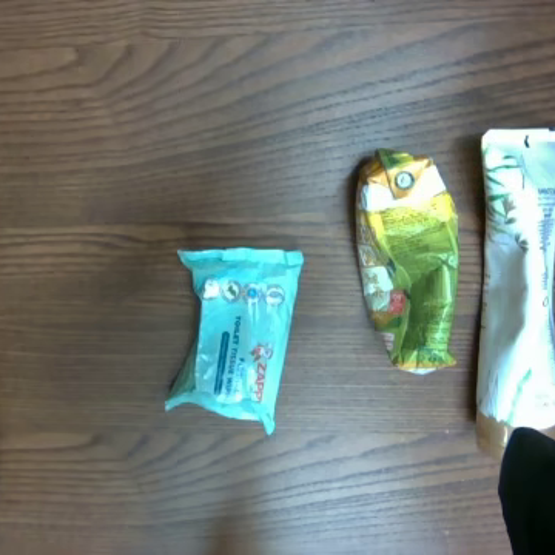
Relative to the gripper, the green packet @ column 406, row 210 is on the right.
The approach-axis offset between the TCP and the white tube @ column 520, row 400 is 17.5 cm.
Along the tool axis, the teal packet @ column 245, row 278 sits beyond the tool tip by 23.6 cm.
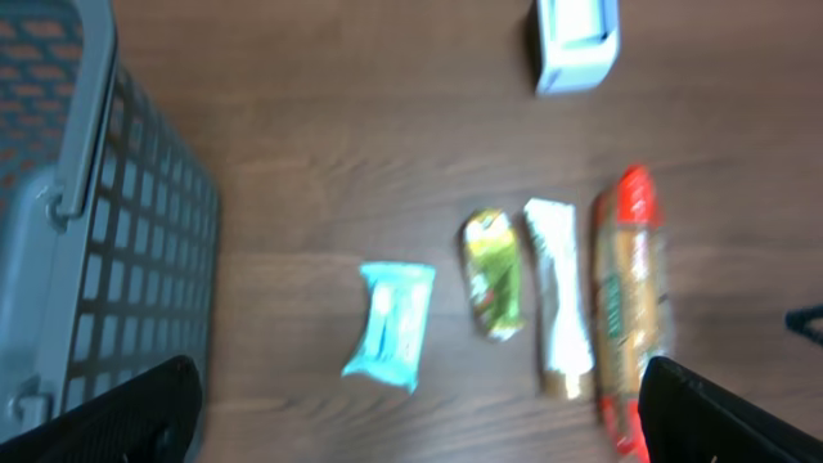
Relative to the gripper, the teal packet is on the left.
The approach-axis offset between the TCP and the teal packet is 27.1 cm.
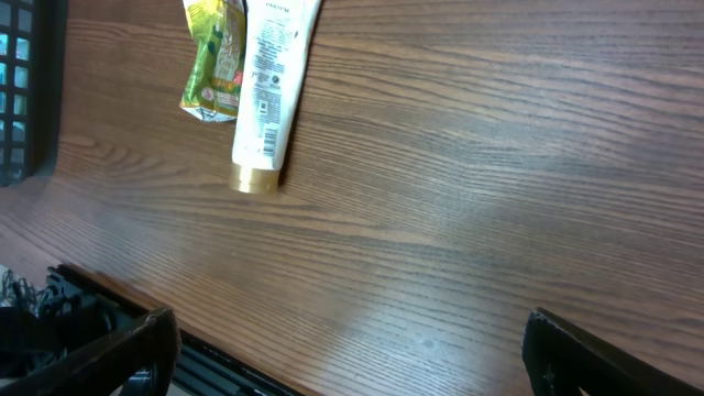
Relative to the gripper, the white tube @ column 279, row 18 is on the left.
The approach-axis offset between the TCP and the white tube is 28.9 cm.
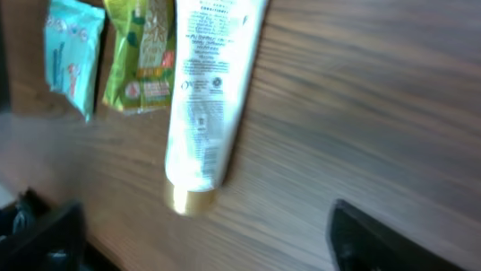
Relative to the gripper, the teal packet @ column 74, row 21 is on the left.
The approach-axis offset between the TCP and the teal packet is 23.9 cm.
